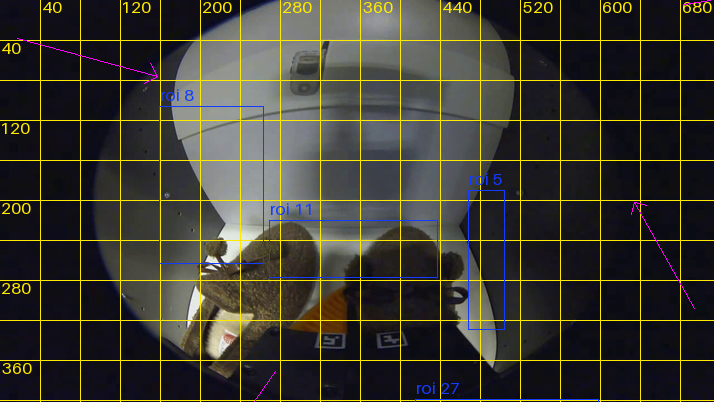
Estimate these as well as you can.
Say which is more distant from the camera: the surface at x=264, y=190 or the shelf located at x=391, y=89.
That would be the surface at x=264, y=190.

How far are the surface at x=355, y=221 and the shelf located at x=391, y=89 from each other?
Roughly 15.5 centimetres in a straight line.

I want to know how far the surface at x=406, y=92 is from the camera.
10.3 centimetres.

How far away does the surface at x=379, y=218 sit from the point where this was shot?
Roughly 20.0 centimetres from the viewpoint.

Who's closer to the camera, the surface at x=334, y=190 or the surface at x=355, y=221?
I'd say the surface at x=334, y=190.

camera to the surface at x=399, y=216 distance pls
Around 19.7 centimetres.

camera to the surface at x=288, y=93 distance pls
10.1 centimetres or so.

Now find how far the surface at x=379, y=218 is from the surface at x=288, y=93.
Around 16.4 centimetres.

